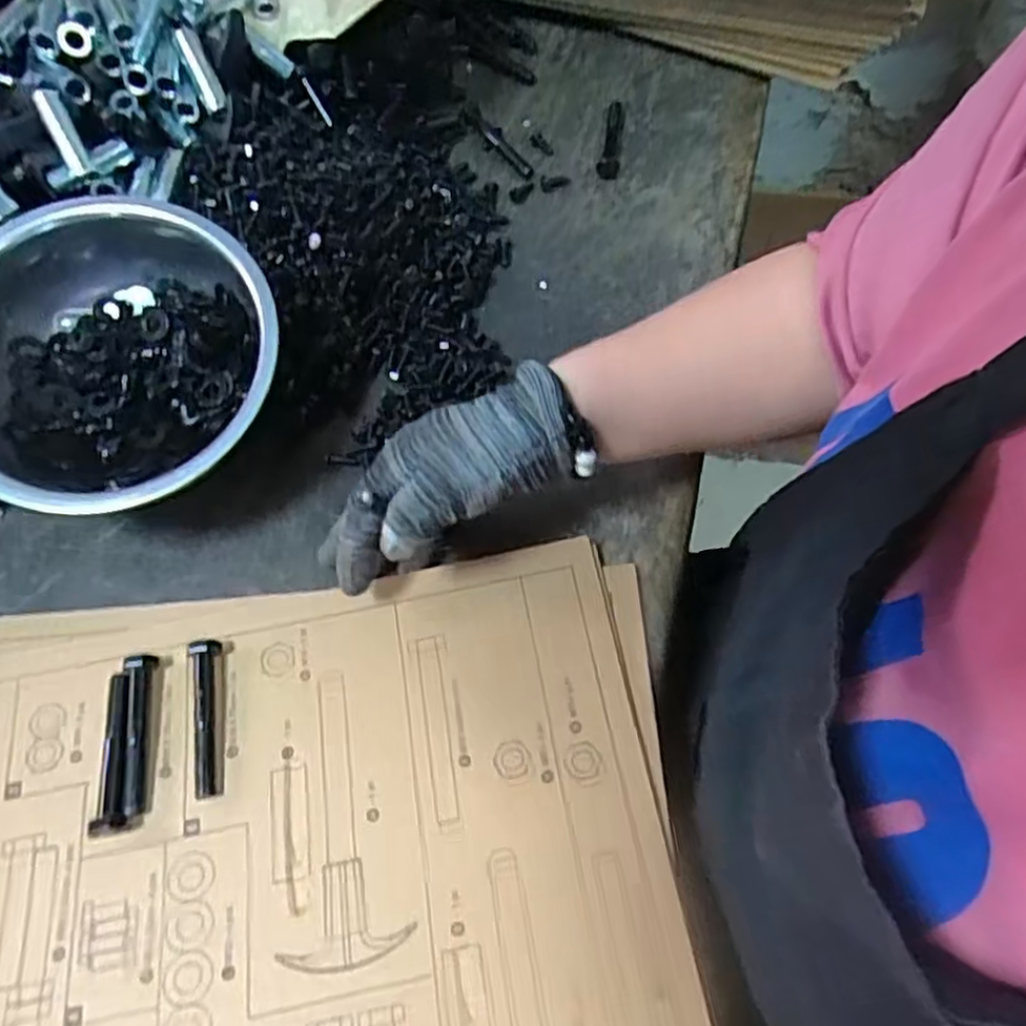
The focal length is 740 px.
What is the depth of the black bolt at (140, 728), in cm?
35.6
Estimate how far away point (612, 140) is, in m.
0.551
